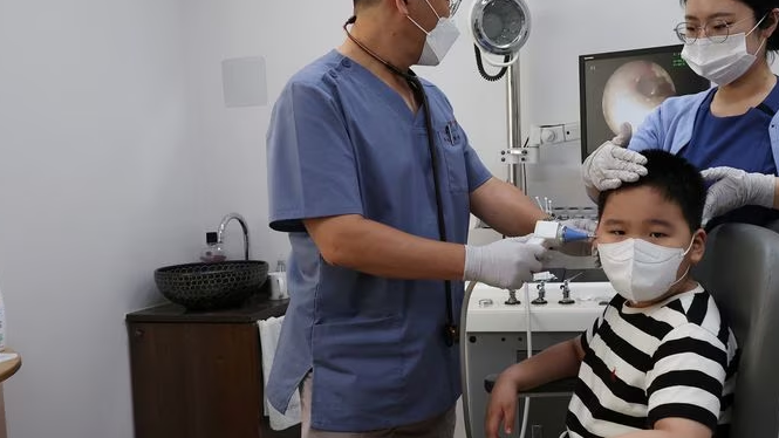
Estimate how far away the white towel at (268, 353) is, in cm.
237.1
